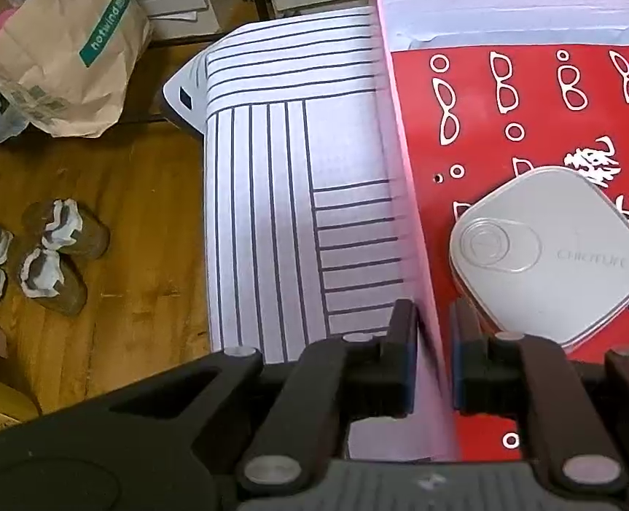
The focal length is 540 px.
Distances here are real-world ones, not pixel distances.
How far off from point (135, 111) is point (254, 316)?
1.039m

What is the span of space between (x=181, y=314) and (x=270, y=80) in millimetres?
751

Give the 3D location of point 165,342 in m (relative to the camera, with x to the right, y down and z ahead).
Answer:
(-0.279, 0.163, 0.977)

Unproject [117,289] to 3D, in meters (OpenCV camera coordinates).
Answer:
(-0.396, 0.074, 1.041)

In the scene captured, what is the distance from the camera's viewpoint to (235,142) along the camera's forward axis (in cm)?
29.4

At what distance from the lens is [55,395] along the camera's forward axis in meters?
0.967

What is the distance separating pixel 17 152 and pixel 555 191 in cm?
136.2

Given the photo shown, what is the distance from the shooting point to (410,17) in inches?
10.31

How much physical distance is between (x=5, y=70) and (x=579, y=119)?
0.895 meters

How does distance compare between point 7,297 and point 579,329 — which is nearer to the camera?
point 579,329

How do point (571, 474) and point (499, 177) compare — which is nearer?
point (571, 474)

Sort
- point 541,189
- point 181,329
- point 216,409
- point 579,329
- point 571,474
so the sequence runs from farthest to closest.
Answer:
1. point 181,329
2. point 541,189
3. point 579,329
4. point 216,409
5. point 571,474

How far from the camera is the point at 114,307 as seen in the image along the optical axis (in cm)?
102.5

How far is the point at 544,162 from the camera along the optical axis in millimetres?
248

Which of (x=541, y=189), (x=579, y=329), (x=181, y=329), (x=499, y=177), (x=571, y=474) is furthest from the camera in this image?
(x=181, y=329)

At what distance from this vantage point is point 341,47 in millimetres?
310

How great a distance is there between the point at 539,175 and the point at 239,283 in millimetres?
148

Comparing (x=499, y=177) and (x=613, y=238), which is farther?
(x=499, y=177)

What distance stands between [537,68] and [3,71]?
871mm

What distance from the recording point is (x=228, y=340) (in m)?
0.251

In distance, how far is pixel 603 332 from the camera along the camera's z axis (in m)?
0.206

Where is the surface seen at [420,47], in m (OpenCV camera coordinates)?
(0.056, -0.113, 0.278)

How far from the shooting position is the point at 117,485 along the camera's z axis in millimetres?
61
